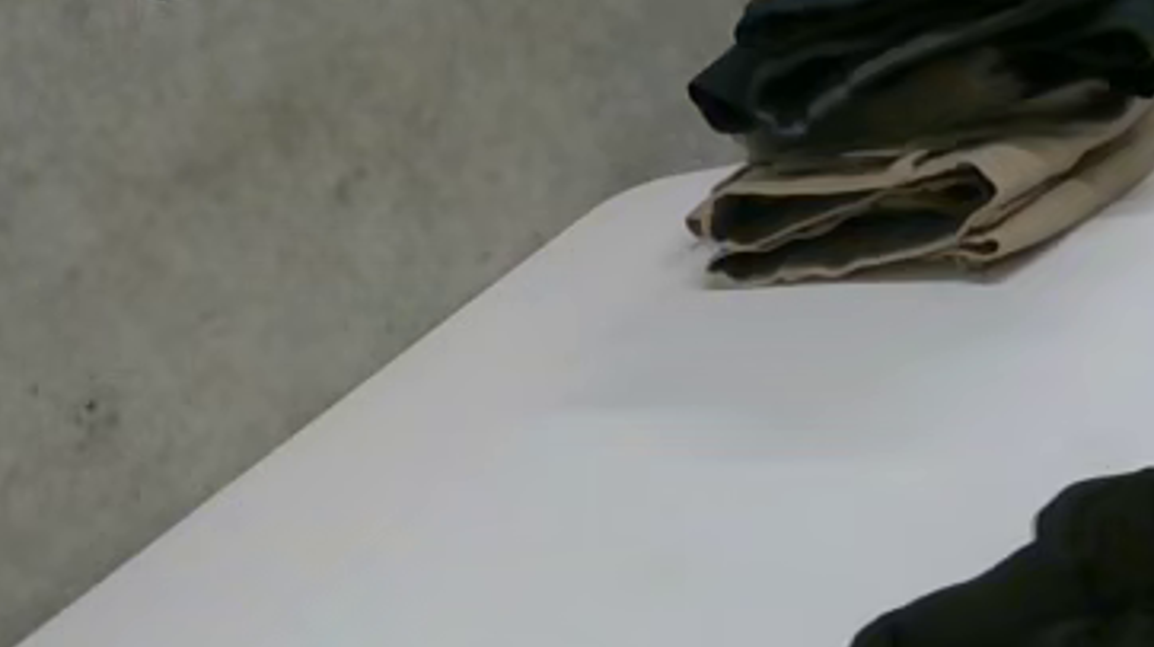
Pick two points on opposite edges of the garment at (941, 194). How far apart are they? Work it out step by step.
Real size ≈ 5.5 cm
Edges: (932, 151), (959, 269)
Size in the image = √((959 - 932)² + (269 - 151)²) = 121 px
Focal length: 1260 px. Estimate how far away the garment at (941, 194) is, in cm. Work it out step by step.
Depth = focal length · real size / size in the image = 1260 · 5.5 / 121 = 57.3 cm
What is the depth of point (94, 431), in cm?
63.6
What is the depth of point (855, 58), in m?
0.565
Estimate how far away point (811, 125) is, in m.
0.585
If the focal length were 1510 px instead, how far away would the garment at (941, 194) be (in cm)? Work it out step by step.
Depth = focal length · real size / size in the image = 1510 · 5.5 / 121 = 68.6 cm
